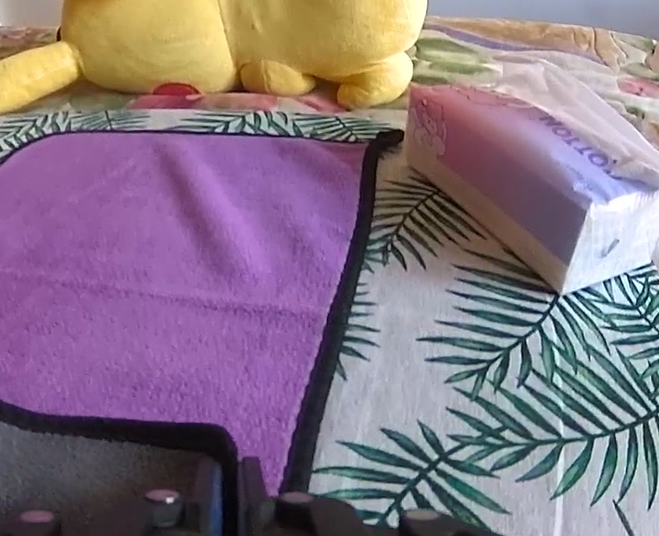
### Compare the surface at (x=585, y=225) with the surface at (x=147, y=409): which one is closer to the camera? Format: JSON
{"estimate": "surface at (x=147, y=409)"}

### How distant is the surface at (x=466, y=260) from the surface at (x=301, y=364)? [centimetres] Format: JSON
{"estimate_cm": 11.8}

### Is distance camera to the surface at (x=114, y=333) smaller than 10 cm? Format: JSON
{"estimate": false}

